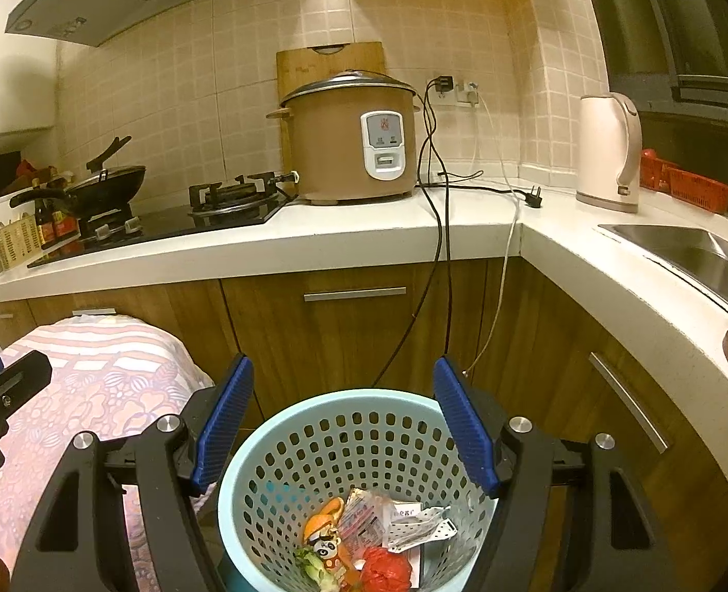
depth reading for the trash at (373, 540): 12.5 inches
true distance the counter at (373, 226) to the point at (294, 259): 4.4 inches
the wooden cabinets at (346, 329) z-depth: 18.9 inches
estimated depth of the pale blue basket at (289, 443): 13.4 inches
